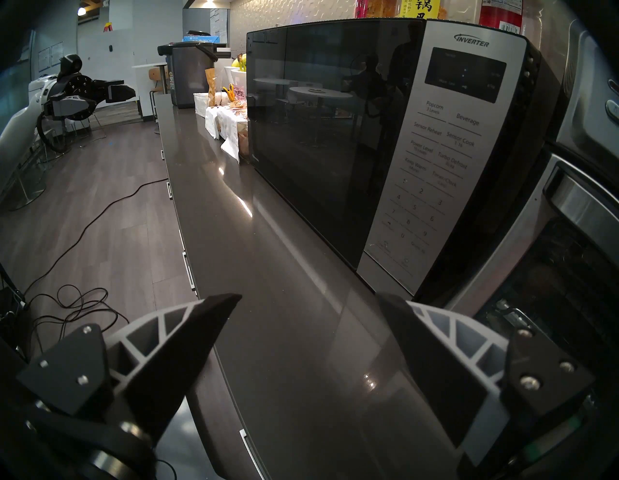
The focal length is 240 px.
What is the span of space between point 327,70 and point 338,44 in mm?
33

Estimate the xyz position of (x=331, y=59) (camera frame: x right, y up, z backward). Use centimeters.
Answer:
(3.0, 20.6, -25.7)

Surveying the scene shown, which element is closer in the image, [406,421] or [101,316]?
[406,421]

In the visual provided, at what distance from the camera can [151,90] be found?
360.9cm

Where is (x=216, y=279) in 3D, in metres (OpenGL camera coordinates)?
(-0.124, -0.061, -0.318)

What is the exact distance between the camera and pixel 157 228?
1.691m

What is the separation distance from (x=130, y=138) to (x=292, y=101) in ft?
13.689

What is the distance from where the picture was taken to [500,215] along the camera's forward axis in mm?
168

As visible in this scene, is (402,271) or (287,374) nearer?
(287,374)

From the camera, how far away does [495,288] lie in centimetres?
17.3

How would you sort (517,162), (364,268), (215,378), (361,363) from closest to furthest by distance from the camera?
(517,162), (361,363), (364,268), (215,378)

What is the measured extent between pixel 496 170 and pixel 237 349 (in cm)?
29.0

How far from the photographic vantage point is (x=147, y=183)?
2201 mm

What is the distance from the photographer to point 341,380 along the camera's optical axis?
8.88 inches

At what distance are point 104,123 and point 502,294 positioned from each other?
5.801 m

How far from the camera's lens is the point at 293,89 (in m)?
0.342

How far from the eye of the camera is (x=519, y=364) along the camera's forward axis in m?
0.047
